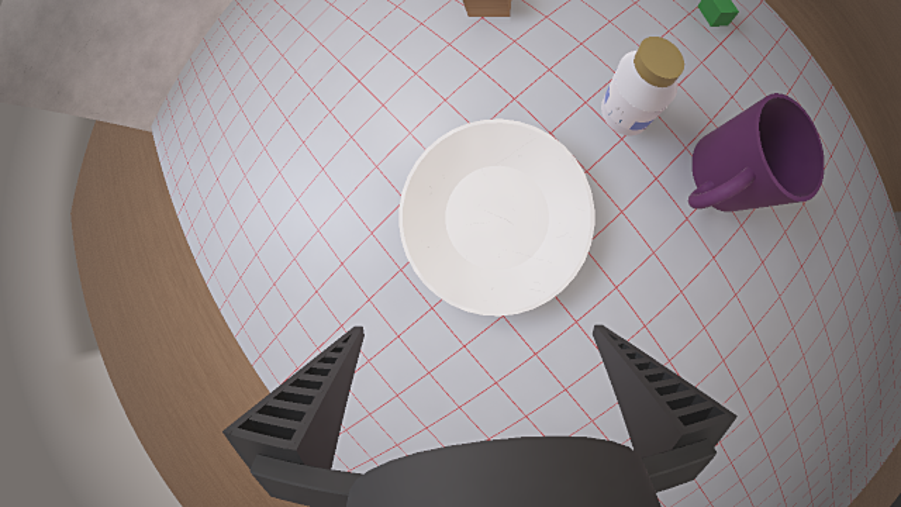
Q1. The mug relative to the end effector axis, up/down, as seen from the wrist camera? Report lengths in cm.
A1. Around 7.2 cm up, I think.

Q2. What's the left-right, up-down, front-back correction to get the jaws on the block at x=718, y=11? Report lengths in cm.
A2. Shift 23.8 cm to the right, 21.1 cm up and 15.7 cm forward.

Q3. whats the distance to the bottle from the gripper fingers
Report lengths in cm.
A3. Approximately 17.4 cm.

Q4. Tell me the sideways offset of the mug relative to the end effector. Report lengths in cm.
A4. 17.1 cm to the right or so.

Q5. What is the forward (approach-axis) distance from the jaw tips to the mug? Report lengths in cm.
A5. Looks like 5.6 cm.

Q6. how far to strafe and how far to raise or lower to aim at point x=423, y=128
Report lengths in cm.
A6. Jog 3.8 cm to the left and 6.4 cm up.

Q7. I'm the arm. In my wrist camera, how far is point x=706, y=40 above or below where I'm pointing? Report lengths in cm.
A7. That's 18.1 cm up, gripper frame.

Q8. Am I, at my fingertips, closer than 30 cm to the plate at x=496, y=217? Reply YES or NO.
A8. YES

